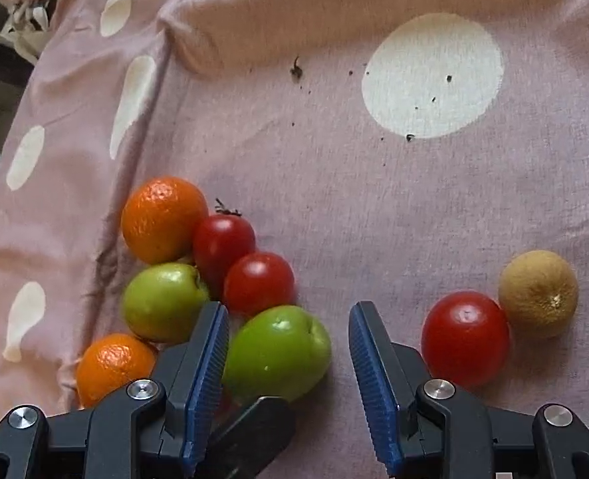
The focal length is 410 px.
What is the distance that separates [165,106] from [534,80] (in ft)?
0.65

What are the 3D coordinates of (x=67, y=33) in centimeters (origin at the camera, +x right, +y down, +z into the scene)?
(-27.3, -24.1, 39.0)

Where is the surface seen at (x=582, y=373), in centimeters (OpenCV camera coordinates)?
(9.1, 4.4, 10.2)

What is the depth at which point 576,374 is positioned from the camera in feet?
0.34

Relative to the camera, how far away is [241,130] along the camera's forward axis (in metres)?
0.21

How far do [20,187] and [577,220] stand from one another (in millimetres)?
418

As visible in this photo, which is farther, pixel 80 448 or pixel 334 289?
pixel 334 289

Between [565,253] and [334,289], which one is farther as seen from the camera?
[334,289]

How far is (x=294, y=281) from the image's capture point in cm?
17.0

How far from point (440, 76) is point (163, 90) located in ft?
0.52

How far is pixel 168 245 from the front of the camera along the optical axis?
17.6cm

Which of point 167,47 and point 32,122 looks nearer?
point 167,47

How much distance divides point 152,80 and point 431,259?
0.606ft

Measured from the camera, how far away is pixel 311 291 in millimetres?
166

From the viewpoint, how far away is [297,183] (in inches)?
7.28

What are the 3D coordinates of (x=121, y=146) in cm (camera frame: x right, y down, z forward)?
(-9.6, -5.1, 21.0)

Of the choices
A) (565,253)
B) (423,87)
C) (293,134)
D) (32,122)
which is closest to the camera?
(565,253)

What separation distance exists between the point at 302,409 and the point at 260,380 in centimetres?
2.8

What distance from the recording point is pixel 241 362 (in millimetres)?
137

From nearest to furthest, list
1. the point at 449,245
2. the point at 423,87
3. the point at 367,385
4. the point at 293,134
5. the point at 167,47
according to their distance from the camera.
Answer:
the point at 367,385 → the point at 449,245 → the point at 423,87 → the point at 293,134 → the point at 167,47

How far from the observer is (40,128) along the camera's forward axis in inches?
13.50

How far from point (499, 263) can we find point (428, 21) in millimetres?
122

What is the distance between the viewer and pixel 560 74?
133 millimetres
